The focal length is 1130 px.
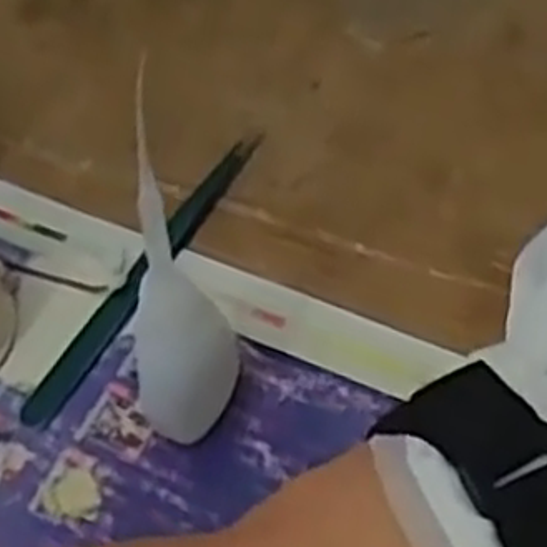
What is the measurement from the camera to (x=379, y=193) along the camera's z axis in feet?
1.25

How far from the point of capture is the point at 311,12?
1.428ft

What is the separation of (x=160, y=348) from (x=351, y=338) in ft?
0.25

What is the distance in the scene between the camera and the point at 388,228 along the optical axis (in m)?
0.38

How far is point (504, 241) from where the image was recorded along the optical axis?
14.51 inches

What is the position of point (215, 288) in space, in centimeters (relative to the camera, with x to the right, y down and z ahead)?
(-1.9, 0.5, 36.6)

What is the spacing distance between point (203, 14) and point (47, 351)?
16.1 centimetres

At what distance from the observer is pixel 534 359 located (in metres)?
0.28

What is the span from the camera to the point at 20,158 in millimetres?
407

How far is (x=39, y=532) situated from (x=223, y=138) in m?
0.15

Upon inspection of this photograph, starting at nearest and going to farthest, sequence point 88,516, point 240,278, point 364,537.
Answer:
1. point 364,537
2. point 88,516
3. point 240,278

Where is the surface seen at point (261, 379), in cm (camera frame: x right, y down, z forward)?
(-0.3, 3.2, 34.8)

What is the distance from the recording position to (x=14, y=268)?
1.245 ft

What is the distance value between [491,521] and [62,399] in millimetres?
150

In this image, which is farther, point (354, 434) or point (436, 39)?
point (436, 39)

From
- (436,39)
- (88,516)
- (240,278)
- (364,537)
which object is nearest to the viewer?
(364,537)

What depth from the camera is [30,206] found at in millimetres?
396

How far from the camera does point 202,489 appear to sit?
331 millimetres

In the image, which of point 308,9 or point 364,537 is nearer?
point 364,537

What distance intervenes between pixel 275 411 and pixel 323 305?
0.130 ft

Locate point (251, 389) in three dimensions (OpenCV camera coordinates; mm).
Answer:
(-6, 35, 347)

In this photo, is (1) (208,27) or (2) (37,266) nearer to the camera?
(2) (37,266)

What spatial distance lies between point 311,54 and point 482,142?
0.259ft
